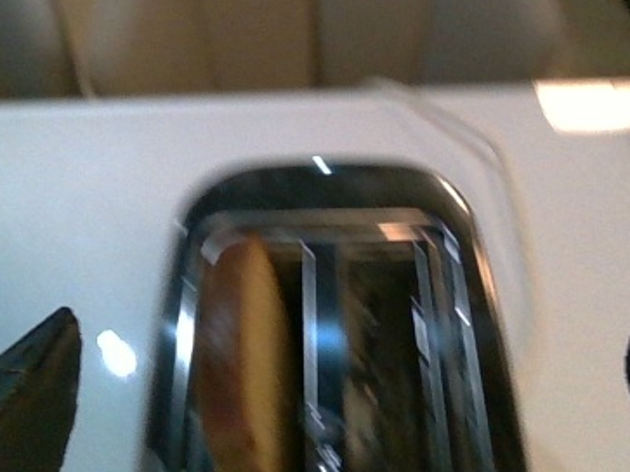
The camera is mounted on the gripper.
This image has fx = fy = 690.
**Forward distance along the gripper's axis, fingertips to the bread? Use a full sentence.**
The remaining forward travel before the fingers are even with the bread is 11.4 cm.

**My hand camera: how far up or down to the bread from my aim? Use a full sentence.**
On the wrist cam picture, the bread is away from where the fingers aim, vertically, by 11.3 cm down.

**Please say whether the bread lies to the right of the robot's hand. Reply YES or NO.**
NO

